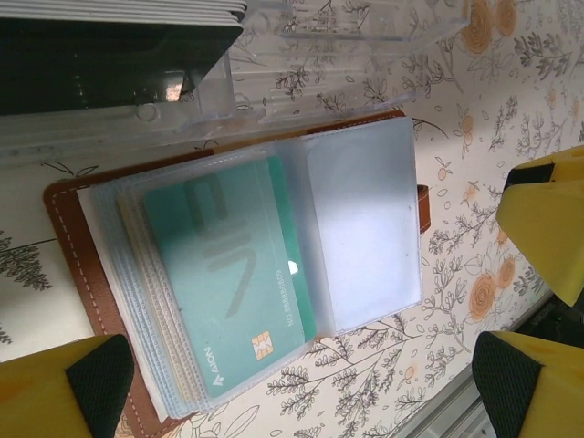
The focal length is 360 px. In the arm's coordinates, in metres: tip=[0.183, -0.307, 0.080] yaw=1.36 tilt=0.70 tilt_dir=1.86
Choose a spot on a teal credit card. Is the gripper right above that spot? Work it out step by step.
Teal credit card: pixel (224, 228)
Spot straight below the gripper: (216, 294)
Offset right in the image ~ 0.004 m
Offset up in the image ~ 0.025 m
Image right, in the arm's axes = (cos(yaw), sin(yaw)) = (cos(1.36), sin(1.36)) = (0.209, 0.978)
Image up, in the arm's axes = (-sin(yaw), cos(yaw)) = (-0.978, 0.209)
Move = offset right * image right + offset up * image up = 0.004 * (0.209, 0.978) + 0.025 * (-0.978, 0.209) = (-0.024, 0.009) m
New position = tip + move = (0.183, -0.307) + (-0.024, 0.009) = (0.159, -0.298) m
Length of the move = sqrt((-0.024)**2 + 0.009**2) = 0.026 m
Lined up (within 0.02 m)? 0.026 >= 0.02, so no
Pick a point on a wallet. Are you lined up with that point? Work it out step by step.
Wallet: pixel (61, 200)
Spot straight below the gripper: (216, 294)
Offset right in the image ~ -0.047 m
Offset up in the image ~ 0.039 m
Image right, in the arm's axes = (cos(yaw), sin(yaw)) = (cos(1.36), sin(1.36)) = (0.209, 0.978)
Image up, in the arm's axes = (-sin(yaw), cos(yaw)) = (-0.978, 0.209)
Move = offset right * image right + offset up * image up = -0.047 * (0.209, 0.978) + 0.039 * (-0.978, 0.209) = (-0.048, -0.038) m
New position = tip + move = (0.183, -0.307) + (-0.048, -0.038) = (0.135, -0.345) m
Length of the move = sqrt((-0.048)**2 + (-0.038)**2) = 0.061 m
Lined up (within 0.02 m)? 0.061 >= 0.02, so no
